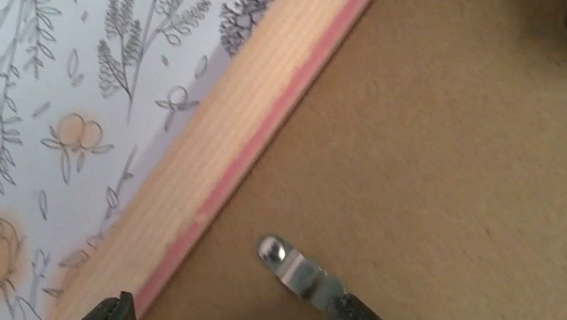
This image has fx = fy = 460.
> From where this photo was taken, how far away is the surface at (x=481, y=195) (m)? Just the number.
0.101
> Can you tell how far the surface at (x=365, y=254) is from the camera (m)? Just the number.
0.104
> Which has the larger distance to the camera, the surface at (x=534, y=305) or the surface at (x=4, y=53)?
surface at (x=4, y=53)
> If I'm looking through this camera, how far away is the surface at (x=214, y=246) (m)? Just the number.
0.111
> depth of the surface at (x=509, y=29)
Report lengths in m. Just the number.
0.106
> Estimate the camera's range to the surface at (x=374, y=207). Report lengths in m. Just the number.
0.105
> I'd like to know the distance between the surface at (x=4, y=53) and the surface at (x=374, y=207). Report lengths in m. Just the number.
0.131
